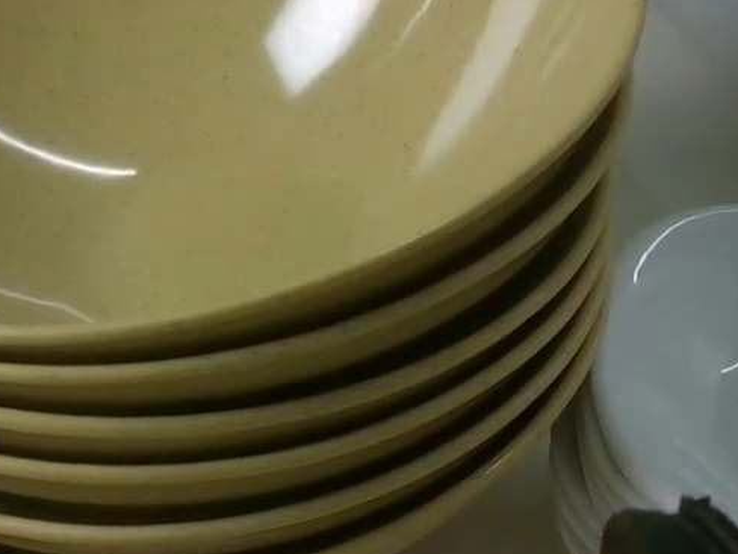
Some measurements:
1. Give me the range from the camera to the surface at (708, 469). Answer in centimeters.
29.6 centimeters.
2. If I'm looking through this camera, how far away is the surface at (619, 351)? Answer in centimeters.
31.1 centimeters.
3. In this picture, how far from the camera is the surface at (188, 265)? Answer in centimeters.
38.7 centimeters.
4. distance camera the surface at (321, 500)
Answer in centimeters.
25.5 centimeters.
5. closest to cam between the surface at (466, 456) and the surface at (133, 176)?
The surface at (466, 456).
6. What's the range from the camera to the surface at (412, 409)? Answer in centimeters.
25.2 centimeters.
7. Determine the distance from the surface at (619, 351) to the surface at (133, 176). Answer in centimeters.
16.3 centimeters.
